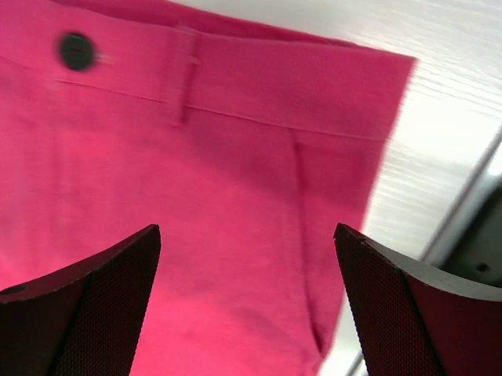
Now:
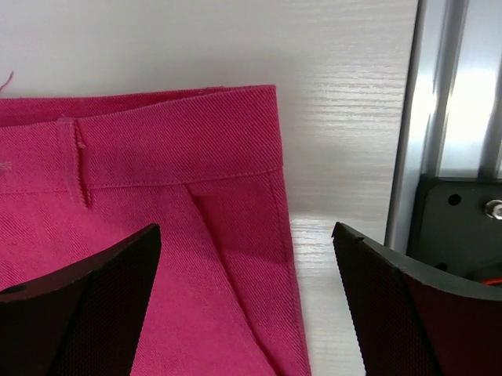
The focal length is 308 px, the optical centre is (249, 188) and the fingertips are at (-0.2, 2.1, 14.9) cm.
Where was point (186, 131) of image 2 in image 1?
[314, 78]
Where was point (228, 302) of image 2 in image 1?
[291, 247]
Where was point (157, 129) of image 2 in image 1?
[283, 68]
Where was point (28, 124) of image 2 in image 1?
[144, 23]
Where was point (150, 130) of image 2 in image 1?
[275, 66]
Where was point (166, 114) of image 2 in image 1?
[300, 56]
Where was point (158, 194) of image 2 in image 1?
[259, 131]
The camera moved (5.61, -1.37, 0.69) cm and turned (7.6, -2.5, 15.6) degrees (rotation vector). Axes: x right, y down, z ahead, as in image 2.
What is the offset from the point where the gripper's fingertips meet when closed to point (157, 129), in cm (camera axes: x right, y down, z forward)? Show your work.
In image 1: (283, 68)
Lens distortion: small
With the camera's turn undone = (283, 68) rotated by (-7.6, 2.5, -15.6) degrees = (268, 106)
Disparity in x = 268 - 157 = 111 px
Pixels from centre = 268 - 249 = 19 px
Depth = (focal length * move right - pixels from centre * move ahead) / disparity = (308 * 5.61 - 19 * 0.69) / 111 = (1727.88 - 13.11) / 111 = 1714.77 / 111 = 15.4 cm
Right of the camera = (x - centre x) * depth / focal length = (157 - 249) * 15.4 / 308 = -4.6 cm
Down from the camera = (y - centre y) * depth / focal length = (129 - 188) * 15.4 / 308 = -3.0 cm
Offset = (right, down, depth) - fingertips = (-4.6, -3.0, 15.4) - (-0.2, 2.1, 14.9) = (-4.4, -5.1, 0.5) cm
Is that point where the fingertips would close? no
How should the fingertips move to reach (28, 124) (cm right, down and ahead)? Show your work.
In image 1: (144, 23)
Lens distortion: small
With the camera's turn undone = (144, 23) rotated by (-7.6, 2.5, -15.6) degrees = (131, 103)
Disparity in x = 131 - 28 = 103 px
Pixels from centre = 131 - 249 = -118 px
Depth = (focal length * move right - pixels from centre * move ahead) / disparity = (308 * 5.61 - (-118) * 0.69) / 103 = (1727.88 - (-81.42)) / 103 = 1809.3 / 103 = 17.6 cm
Right of the camera ~ -12.8 cm
Down from the camera ~ -3.7 cm
Offset = (right, down, depth) - fingertips = (-12.8, -3.7, 17.6) - (-0.2, 2.1, 14.9) = (-12.6, -5.8, 2.7) cm
Is that point where the fingertips would close? no
